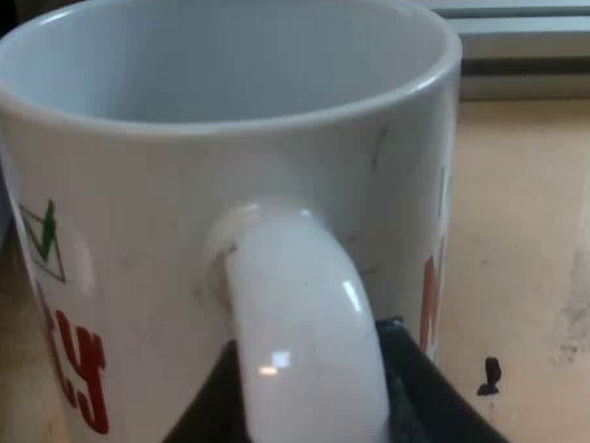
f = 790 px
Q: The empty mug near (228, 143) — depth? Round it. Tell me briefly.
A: Close to 10 centimeters.
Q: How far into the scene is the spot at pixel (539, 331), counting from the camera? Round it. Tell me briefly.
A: About 22 centimeters from the camera.
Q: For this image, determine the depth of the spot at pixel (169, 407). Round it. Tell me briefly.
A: Roughly 13 centimeters from the viewpoint.
